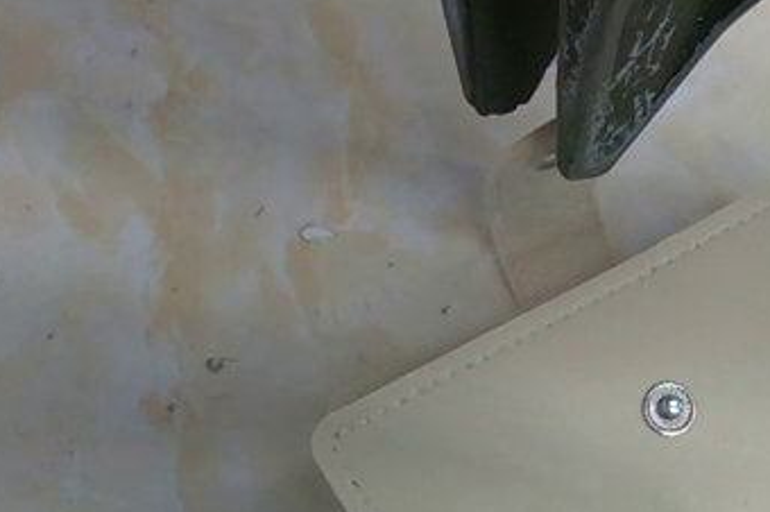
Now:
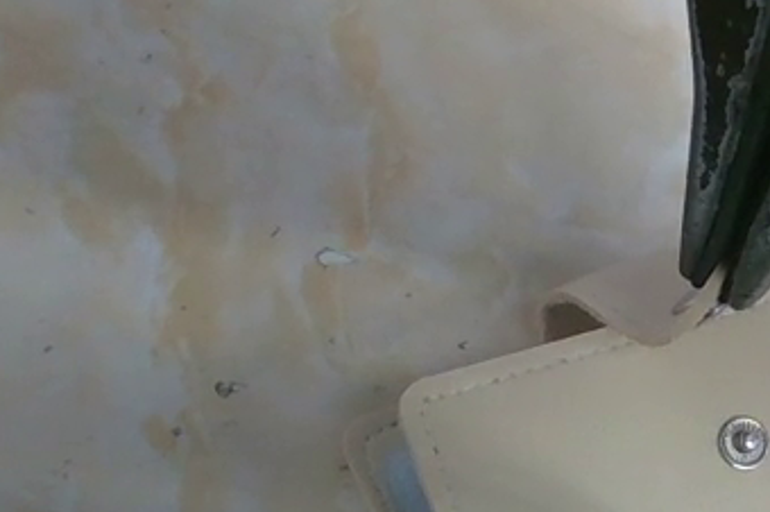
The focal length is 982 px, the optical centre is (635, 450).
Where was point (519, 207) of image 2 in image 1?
[500, 170]
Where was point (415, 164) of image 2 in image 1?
[394, 135]
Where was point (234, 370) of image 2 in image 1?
[223, 346]
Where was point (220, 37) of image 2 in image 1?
[201, 26]
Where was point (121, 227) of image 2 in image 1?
[113, 217]
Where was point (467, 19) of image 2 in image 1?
out of view
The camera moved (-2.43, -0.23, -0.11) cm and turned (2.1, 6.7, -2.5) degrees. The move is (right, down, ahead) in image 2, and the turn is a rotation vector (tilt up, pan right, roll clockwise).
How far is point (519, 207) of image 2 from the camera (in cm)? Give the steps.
Same point in image 1: (500, 170)
Lens distortion: small
With the camera's turn undone = (500, 170) rotated by (-2.1, -6.7, 2.5) degrees = (394, 195)
Parallax in x = 394 − 519 = -125 px
Pixels from centre = 394 − 635 = -241 px
Depth = (focal length × move right − pixels from centre × move ahead) ÷ parallax = (982 × (-2.43) − (-241) × (-0.11)) ÷ (-125) = (-2386.26 − 26.51) ÷ (-125) = -2412.77 ÷ (-125) = 19.3 cm
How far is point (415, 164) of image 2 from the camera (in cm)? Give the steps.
Same point in image 1: (394, 135)
Lens distortion: small
With the camera's turn undone = (394, 135) rotated by (-2.1, -6.7, 2.5) degrees = (285, 151)
Parallax in x = 285 − 415 = -130 px
Pixels from centre = 285 − 635 = -350 px
Depth = (focal length × move right − pixels from centre × move ahead) ÷ parallax = (982 × (-2.43) − (-350) × (-0.11)) ÷ (-130) = (-2386.26 − 38.5) ÷ (-130) = -2424.76 ÷ (-130) = 18.7 cm
